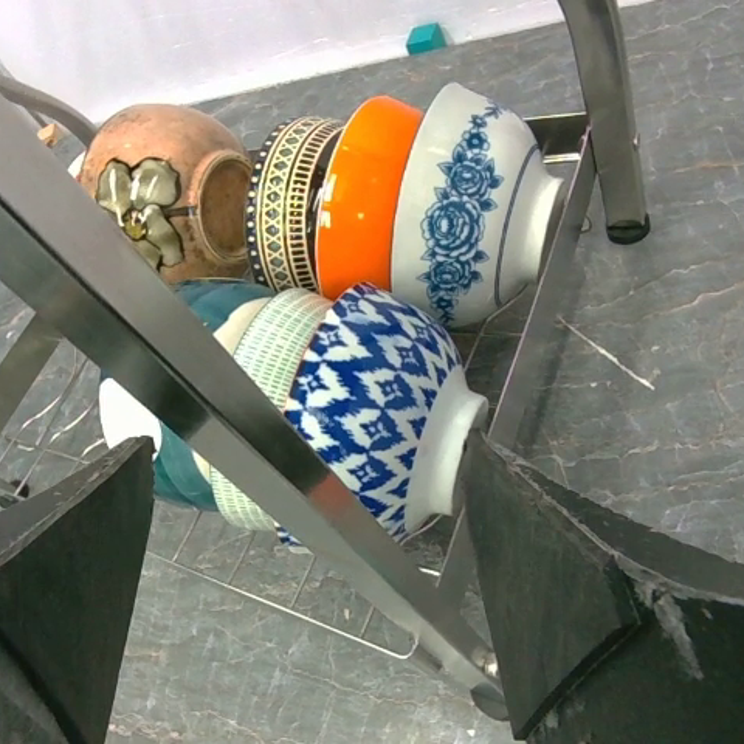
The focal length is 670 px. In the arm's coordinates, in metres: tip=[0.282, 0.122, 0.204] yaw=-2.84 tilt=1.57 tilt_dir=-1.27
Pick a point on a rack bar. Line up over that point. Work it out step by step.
Rack bar: at (127, 295)
Where the gripper would land: (512, 670)
Gap right in the image ≈ 0.007 m, ignoring height (the point only appears left of the landing spot because of the viewpoint)
Gap up in the image ≈ -0.017 m, ignoring height (the point only appears above the landing spot because of the viewpoint)
Image right, in the arm's axes = (cos(yaw), sin(yaw)) = (cos(-2.84), sin(-2.84)) = (-0.955, -0.297)
Image up, in the arm's axes = (-sin(yaw), cos(yaw)) = (0.297, -0.955)
Move = gap right × image right + gap up × image up = 0.007 × (-0.955, -0.297) + (-0.017) × (0.297, -0.955) = (-0.012, 0.014) m
New position = tip + move = (0.282, 0.122) + (-0.012, 0.014) = (0.270, 0.136) m
Length of the move = √((-0.012)² + 0.014²) = 0.018 m
Already lined up (within 0.02 m)? 0.018 < 0.02, so yes
